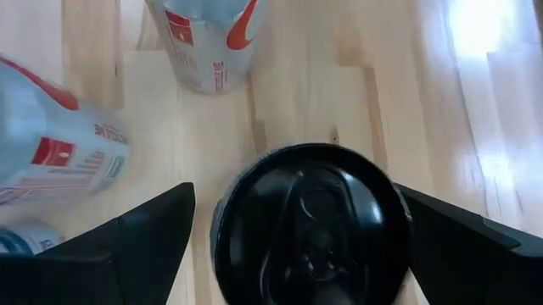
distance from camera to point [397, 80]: 10.2 in
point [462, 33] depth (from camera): 11.0 in
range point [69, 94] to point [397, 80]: 10.1 in
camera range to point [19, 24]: 8.2 in
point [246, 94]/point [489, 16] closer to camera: Point [246, 94]
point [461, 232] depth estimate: 2.7 in
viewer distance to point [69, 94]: 5.5 in
